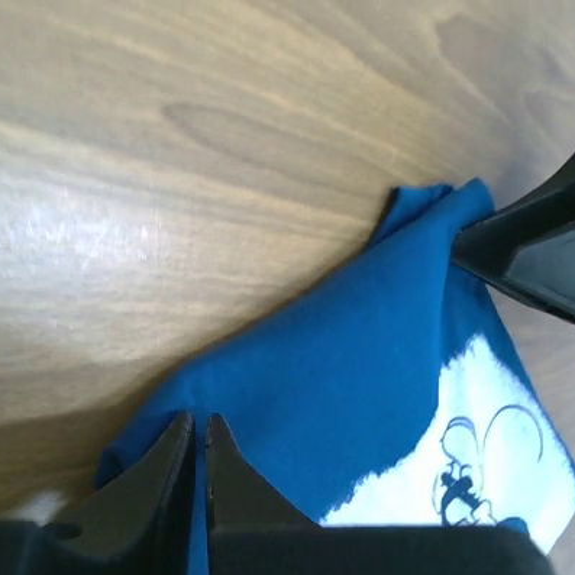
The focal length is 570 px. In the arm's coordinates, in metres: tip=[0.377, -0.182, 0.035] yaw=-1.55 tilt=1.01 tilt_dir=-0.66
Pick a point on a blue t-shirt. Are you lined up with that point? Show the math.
Blue t-shirt: pixel (381, 399)
Spot straight below the gripper: (154, 413)
Error right in the image ≈ 0.082 m
Error up in the image ≈ -0.006 m (as if seen from straight overhead; perspective puts the point's pixel above the landing spot)
Image right, in the arm's axes = (cos(yaw), sin(yaw)) = (cos(-1.55), sin(-1.55)) = (0.021, -1.000)
Image up, in the arm's axes = (-sin(yaw), cos(yaw)) = (1.000, 0.021)
Move = error right × image right + error up × image up = 0.082 × (0.021, -1.000) + (-0.006) × (1.000, 0.021) = (-0.004, -0.082) m
Goal = tip + move = (0.377, -0.182) + (-0.004, -0.082) = (0.373, -0.264) m
Length of the move = √((-0.004)² + (-0.082)²) = 0.082 m
Lined up (within 0.02 m)? 0.082 ≥ 0.02, so no
